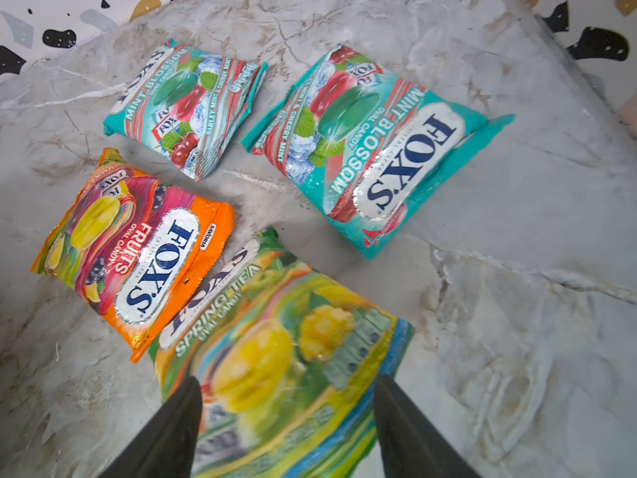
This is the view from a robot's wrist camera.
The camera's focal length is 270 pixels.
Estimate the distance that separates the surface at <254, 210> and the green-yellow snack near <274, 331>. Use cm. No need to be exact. 12 centimetres
